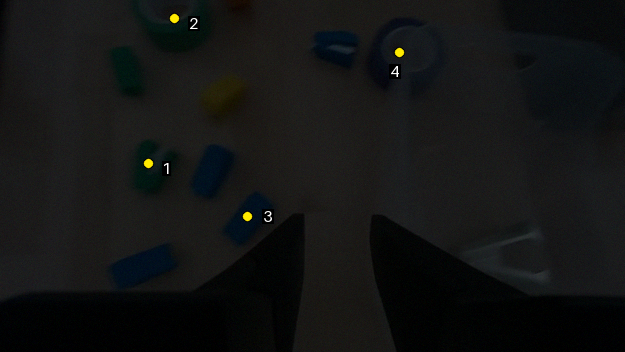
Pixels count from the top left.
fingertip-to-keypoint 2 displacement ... left by 12.2 cm; up by 8.5 cm; forward by 18.6 cm
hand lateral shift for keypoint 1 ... left by 13.0 cm
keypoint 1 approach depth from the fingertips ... 12.3 cm
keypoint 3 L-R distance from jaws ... left by 5.6 cm
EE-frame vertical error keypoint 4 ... up by 5.9 cm
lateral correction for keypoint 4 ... right
